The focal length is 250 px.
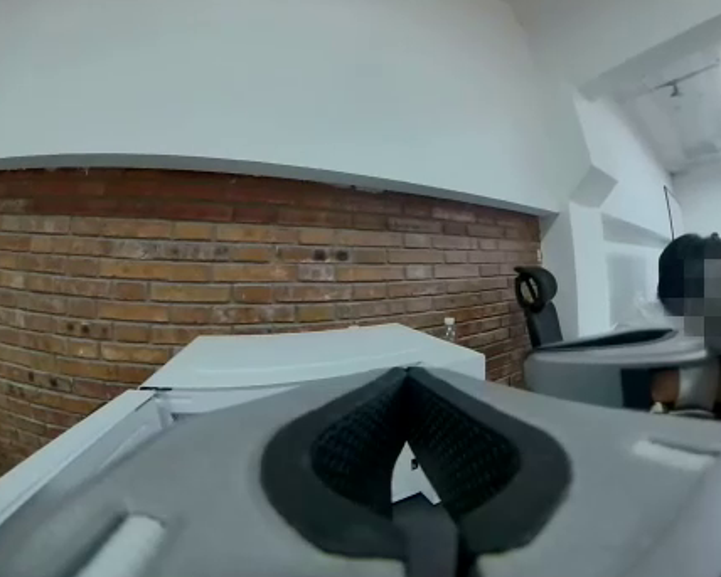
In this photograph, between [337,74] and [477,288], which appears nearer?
[337,74]

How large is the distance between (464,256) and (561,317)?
661mm

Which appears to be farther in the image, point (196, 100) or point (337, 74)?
point (337, 74)

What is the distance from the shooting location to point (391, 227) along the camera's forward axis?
2.804 ft

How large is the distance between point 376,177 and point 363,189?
4.63 inches

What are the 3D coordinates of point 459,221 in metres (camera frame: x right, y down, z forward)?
(0.394, -0.269, 0.943)

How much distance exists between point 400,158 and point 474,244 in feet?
1.62

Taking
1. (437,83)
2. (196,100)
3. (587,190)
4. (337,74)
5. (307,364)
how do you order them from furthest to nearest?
(587,190), (437,83), (337,74), (196,100), (307,364)

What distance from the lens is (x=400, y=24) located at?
68.7 centimetres

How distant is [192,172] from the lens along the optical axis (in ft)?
2.17

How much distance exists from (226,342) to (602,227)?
1791 mm

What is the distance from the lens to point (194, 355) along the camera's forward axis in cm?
37.2

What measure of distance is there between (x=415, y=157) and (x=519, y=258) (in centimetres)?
74.5

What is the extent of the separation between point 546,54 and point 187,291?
7.029ft

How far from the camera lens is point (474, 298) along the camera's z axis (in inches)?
38.49

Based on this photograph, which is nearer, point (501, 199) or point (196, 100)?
point (196, 100)

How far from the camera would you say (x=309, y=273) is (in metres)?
0.78

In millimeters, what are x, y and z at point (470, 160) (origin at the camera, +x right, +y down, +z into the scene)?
(400, -473, 800)

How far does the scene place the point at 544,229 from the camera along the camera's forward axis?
3.533ft

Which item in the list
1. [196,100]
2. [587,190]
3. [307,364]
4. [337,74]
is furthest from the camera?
[587,190]

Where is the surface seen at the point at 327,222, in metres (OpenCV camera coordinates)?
(-0.107, -0.205, 0.789)

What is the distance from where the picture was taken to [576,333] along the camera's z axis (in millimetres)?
970

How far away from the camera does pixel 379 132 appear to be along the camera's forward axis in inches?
27.23
